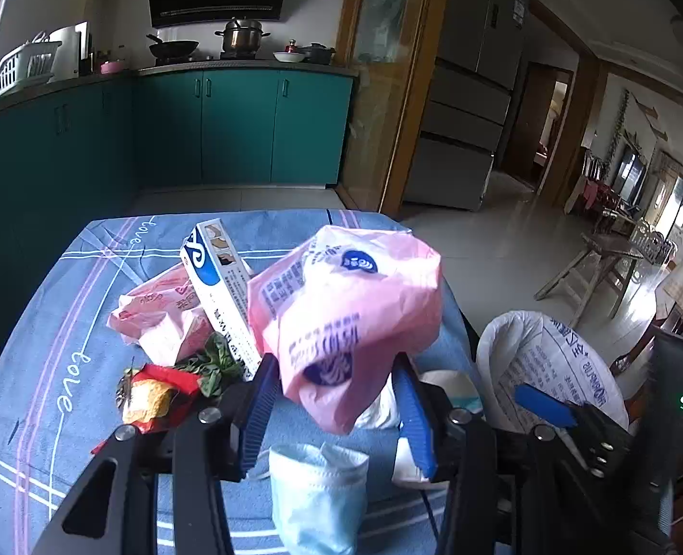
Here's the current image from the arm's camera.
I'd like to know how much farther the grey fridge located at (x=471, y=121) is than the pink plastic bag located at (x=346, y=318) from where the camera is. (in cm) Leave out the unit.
150

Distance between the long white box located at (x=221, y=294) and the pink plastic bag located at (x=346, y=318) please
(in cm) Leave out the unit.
15

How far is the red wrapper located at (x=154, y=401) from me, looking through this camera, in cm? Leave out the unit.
16

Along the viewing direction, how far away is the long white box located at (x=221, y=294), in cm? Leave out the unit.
21

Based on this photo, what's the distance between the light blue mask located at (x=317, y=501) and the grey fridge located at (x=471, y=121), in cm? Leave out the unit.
205

